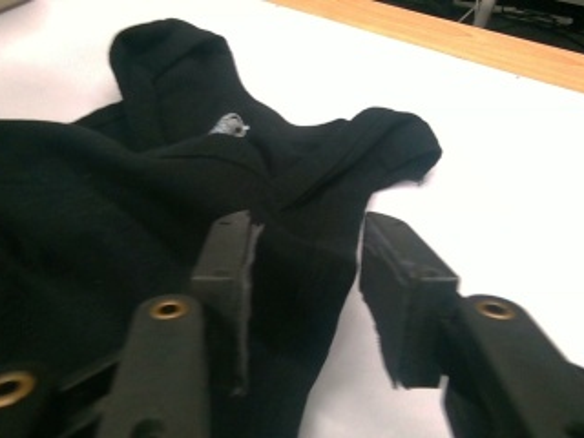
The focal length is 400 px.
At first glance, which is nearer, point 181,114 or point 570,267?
point 570,267

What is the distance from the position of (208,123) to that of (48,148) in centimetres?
8.6

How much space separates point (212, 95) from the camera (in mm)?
245

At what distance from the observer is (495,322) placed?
6.8cm

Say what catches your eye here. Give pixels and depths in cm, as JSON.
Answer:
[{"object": "small grey label", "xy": [229, 126], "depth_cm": 22.5}]

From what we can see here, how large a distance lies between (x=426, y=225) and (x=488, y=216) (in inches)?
1.30

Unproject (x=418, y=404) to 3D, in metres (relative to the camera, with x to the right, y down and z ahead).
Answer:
(0.046, 0.068, 0.147)

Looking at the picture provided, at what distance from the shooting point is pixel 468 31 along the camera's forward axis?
0.359 m

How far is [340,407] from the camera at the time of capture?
145 mm

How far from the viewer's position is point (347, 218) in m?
0.190

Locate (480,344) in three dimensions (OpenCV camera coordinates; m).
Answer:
(0.029, 0.019, 0.063)

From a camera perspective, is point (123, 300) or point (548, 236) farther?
point (548, 236)

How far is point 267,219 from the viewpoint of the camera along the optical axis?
0.182m

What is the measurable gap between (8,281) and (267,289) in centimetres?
10.6

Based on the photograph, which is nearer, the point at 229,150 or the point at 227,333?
the point at 227,333

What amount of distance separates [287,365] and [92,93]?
22.7 cm

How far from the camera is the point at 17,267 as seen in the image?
0.161 meters

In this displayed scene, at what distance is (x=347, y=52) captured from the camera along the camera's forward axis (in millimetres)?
297
